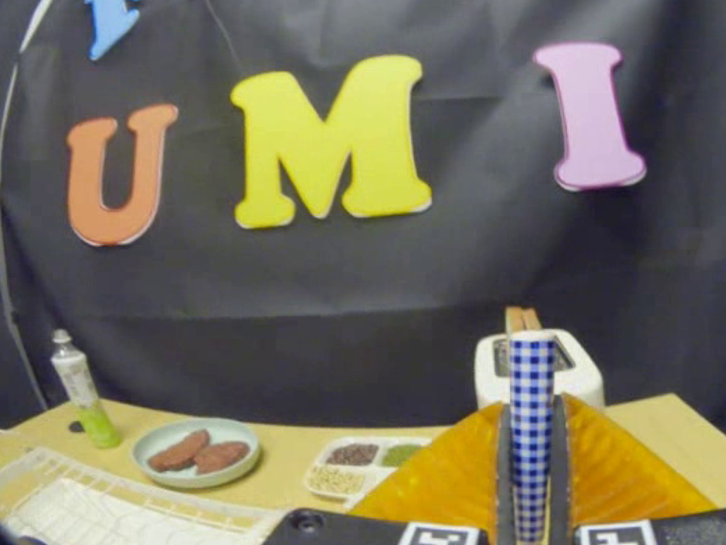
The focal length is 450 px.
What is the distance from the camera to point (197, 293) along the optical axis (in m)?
0.845

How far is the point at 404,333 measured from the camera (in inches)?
30.06

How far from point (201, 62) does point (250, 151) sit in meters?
0.277

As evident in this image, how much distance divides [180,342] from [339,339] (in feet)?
1.165

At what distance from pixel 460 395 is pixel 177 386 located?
1.951ft

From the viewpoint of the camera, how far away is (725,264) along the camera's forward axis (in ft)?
2.069

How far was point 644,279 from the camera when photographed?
674mm

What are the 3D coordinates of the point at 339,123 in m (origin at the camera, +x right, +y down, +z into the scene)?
(-0.056, -0.296, 0.766)

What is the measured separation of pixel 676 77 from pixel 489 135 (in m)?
0.403

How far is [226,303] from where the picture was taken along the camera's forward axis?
83.3 cm

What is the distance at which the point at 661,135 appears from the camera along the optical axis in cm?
64.3

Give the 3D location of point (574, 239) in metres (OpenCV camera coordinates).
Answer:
(0.354, -0.063, 0.694)

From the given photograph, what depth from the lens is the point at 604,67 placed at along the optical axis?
2.114 feet

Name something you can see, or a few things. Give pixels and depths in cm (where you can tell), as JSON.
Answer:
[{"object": "small divided tray", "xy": [361, 467], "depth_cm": 55.2}, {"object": "amber ribbed plate", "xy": [626, 474]}, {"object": "white toaster", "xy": [577, 377], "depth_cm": 38.3}, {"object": "narrow blue-and-white checked strip", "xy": [533, 425]}, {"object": "tube", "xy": [82, 390]}]

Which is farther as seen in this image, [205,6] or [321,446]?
[205,6]

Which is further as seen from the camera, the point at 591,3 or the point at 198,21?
the point at 198,21

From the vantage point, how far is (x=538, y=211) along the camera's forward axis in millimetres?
701
